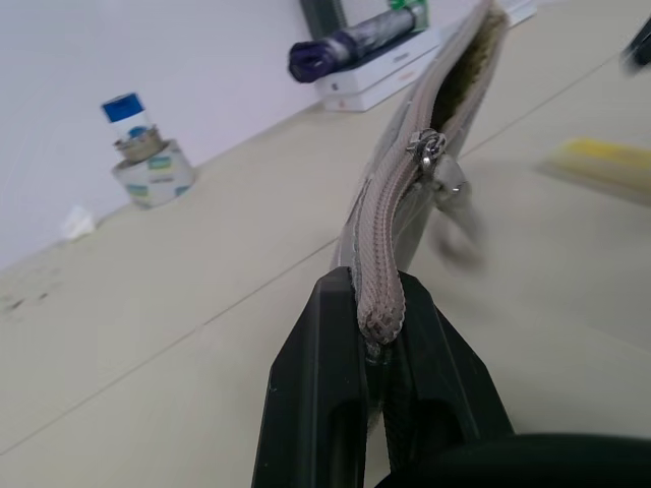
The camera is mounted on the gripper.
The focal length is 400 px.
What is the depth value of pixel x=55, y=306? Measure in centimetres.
About 37.3 centimetres

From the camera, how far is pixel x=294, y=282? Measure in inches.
About 10.8 inches

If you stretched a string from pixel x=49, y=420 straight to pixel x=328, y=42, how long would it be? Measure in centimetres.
About 48.8 centimetres

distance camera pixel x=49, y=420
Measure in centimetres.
About 23.8 centimetres

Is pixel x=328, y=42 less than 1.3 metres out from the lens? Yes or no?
Yes

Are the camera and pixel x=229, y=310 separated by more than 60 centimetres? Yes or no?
No

